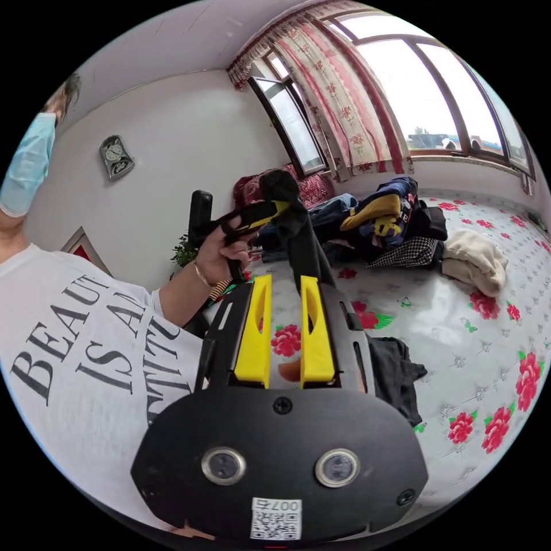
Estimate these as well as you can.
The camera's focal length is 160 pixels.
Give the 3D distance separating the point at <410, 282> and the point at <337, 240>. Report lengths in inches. 13.3 inches
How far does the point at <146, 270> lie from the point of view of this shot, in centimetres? 121.0 centimetres
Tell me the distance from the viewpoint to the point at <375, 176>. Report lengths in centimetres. 115.5 centimetres
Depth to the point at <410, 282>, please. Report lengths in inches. 17.4 inches
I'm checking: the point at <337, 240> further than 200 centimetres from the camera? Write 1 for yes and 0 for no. 0
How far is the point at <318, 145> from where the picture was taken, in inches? 58.4 inches
